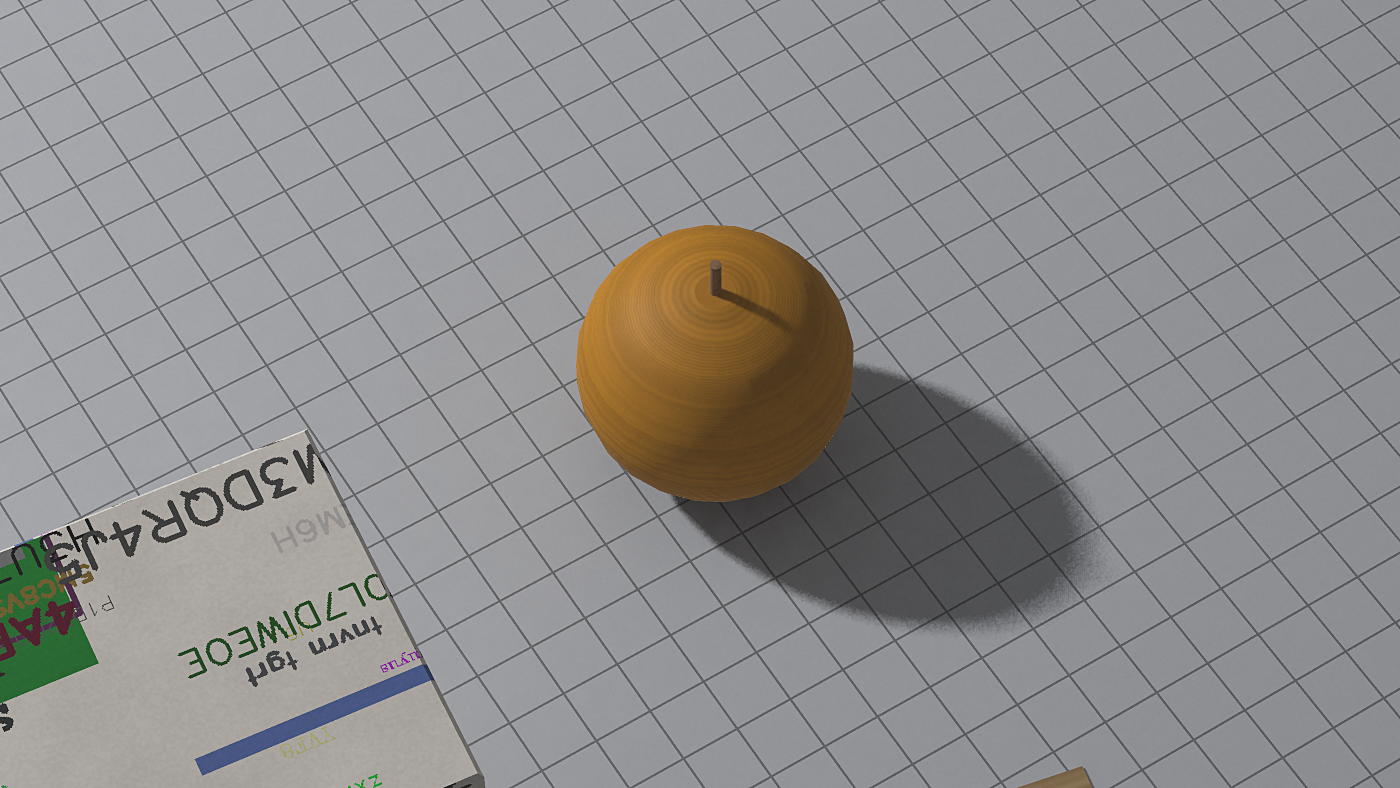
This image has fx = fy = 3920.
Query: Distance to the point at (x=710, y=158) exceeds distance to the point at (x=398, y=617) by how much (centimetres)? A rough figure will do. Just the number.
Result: 28
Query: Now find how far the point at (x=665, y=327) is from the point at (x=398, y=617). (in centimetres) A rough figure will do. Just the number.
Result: 20
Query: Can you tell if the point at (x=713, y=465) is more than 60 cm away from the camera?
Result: Yes.
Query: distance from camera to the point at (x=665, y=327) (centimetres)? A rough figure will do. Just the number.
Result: 85
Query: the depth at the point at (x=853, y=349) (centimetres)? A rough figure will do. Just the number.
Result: 87
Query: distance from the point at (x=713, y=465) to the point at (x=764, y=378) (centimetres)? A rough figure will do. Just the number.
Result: 2
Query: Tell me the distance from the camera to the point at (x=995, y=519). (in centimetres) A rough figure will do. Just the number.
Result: 89
